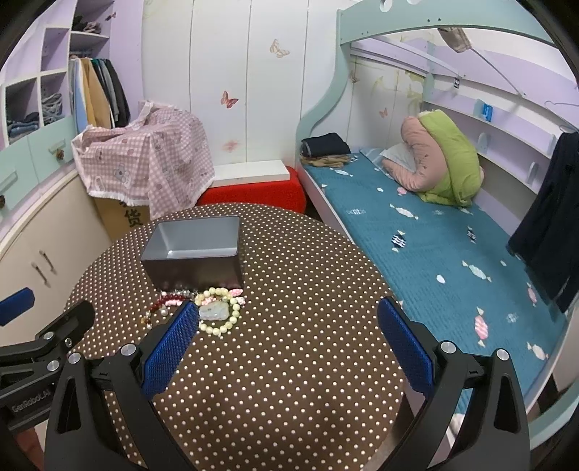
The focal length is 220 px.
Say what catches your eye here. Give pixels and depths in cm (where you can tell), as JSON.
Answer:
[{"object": "open grey metal tin", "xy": [195, 250], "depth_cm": 37.6}, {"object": "dark red bead bracelet", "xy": [163, 306]}, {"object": "pale stone", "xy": [219, 312], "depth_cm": 27.8}]

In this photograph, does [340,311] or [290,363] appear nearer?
[290,363]

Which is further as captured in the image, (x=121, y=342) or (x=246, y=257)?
(x=246, y=257)

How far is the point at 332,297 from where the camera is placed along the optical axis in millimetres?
309

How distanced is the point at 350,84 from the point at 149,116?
147.7 centimetres

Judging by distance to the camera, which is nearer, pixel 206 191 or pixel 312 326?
pixel 312 326

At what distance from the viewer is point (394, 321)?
87 mm

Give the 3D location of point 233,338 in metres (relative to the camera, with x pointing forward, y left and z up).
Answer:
(0.256, 0.064, -0.122)

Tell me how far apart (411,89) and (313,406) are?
86.52 inches

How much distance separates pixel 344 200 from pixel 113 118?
150.2cm

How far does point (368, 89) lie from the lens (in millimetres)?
1389

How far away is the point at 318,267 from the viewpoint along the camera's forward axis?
1.167 ft

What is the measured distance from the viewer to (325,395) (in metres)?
0.200

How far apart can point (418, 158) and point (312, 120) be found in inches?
32.09

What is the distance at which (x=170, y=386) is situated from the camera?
0.639ft

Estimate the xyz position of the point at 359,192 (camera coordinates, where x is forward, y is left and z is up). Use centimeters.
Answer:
(120.1, -41.9, 27.4)

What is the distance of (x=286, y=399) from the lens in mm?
198

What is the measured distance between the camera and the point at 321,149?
142.0cm
